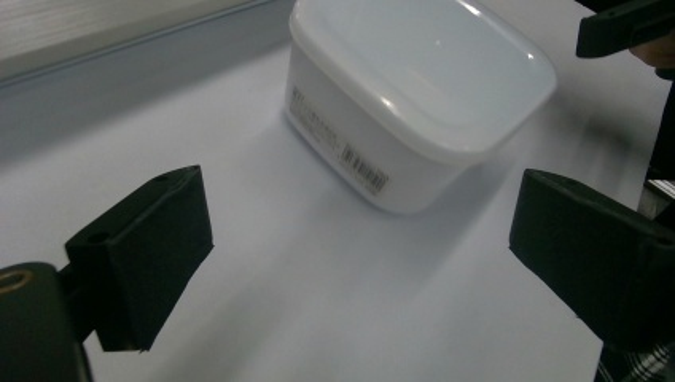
Which one is less deep in the scene, the barcode label @ [362, 163] or pixel [199, 26]?
the barcode label @ [362, 163]

Which one is less deep in the scene, pixel [330, 366] or pixel [585, 330]?
pixel [330, 366]

Which one is less deep in the scene, pixel [623, 274] or pixel [395, 362]?
pixel [623, 274]

Which one is less deep in the scene, pixel [129, 314] or pixel [349, 66]?
pixel [129, 314]

